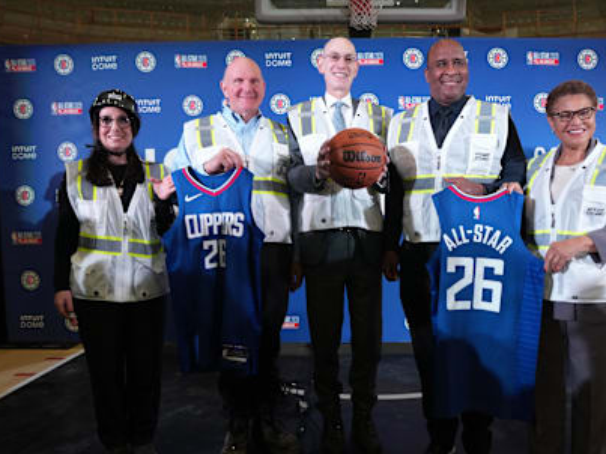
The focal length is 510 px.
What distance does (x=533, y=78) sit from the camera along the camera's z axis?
4339 millimetres

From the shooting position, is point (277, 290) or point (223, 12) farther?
point (223, 12)

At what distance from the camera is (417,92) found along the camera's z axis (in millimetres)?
4431

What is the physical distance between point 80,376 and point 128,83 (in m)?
2.51

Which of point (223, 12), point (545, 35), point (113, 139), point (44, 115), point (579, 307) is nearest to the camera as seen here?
point (579, 307)

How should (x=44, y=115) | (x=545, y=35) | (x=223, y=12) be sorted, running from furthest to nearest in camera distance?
(x=223, y=12), (x=545, y=35), (x=44, y=115)

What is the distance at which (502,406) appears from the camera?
2.08m

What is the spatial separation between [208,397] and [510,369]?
2170 millimetres

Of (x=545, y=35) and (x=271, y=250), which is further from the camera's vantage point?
(x=545, y=35)

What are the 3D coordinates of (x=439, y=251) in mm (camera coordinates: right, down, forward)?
(588, 106, 2152)

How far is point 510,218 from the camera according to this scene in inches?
80.6

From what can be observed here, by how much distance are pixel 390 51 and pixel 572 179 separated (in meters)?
2.72

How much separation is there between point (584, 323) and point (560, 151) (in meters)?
0.75

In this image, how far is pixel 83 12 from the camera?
1518cm

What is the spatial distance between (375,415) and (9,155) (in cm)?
398

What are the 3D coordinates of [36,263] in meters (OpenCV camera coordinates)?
(-2.42, 0.34, 4.86)

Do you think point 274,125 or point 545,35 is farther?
point 545,35

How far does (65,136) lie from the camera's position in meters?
4.81

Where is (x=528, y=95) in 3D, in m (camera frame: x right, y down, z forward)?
(1.97, -1.15, 4.35)

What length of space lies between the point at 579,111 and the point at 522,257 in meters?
0.64

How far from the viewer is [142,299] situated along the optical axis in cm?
243

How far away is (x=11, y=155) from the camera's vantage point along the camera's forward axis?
4.85m

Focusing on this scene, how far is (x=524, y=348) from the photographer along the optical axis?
208 centimetres
